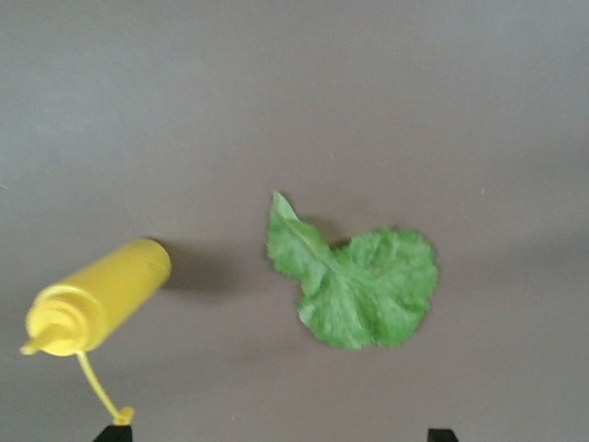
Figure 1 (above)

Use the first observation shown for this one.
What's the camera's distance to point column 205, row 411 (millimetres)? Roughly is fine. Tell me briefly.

Estimated at 484 millimetres.

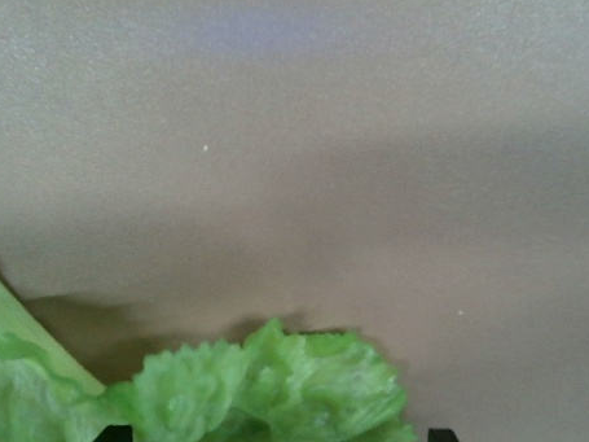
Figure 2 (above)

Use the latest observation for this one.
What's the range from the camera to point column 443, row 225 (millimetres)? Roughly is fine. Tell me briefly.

150 millimetres, roughly.

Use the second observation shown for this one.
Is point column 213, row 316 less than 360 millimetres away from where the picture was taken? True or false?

true

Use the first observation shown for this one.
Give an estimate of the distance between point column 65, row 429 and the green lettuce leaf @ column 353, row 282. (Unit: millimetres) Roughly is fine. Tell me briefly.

approx 334 millimetres

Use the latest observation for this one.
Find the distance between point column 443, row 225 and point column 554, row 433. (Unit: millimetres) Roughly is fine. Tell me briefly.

Estimated: 85 millimetres.

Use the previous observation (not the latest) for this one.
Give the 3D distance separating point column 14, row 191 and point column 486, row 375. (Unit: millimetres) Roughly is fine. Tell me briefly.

Around 457 millimetres, point to point.

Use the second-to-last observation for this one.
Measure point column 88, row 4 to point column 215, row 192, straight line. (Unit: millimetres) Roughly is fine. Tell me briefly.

Roughly 176 millimetres.

